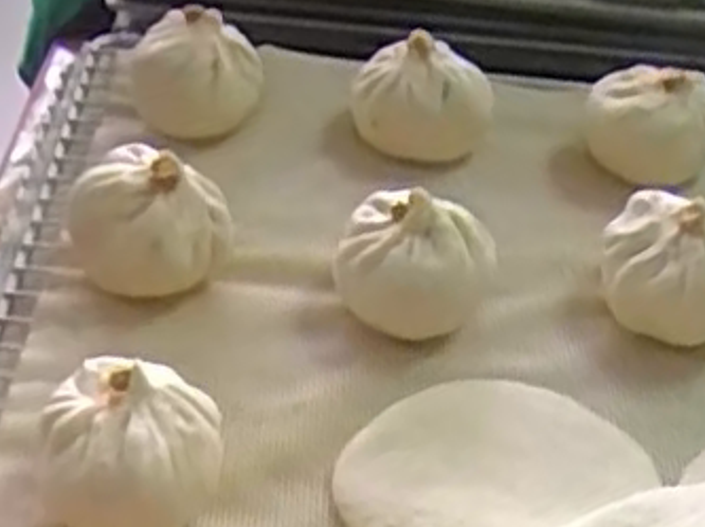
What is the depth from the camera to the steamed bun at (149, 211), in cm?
43.7
